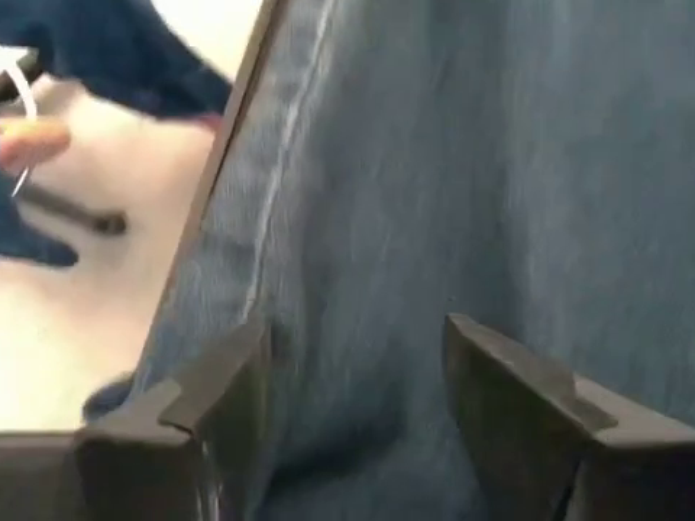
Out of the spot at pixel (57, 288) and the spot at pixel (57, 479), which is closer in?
spot at pixel (57, 479)
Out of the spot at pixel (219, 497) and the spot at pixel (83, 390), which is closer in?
spot at pixel (219, 497)
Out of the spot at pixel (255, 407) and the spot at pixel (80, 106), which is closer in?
spot at pixel (255, 407)
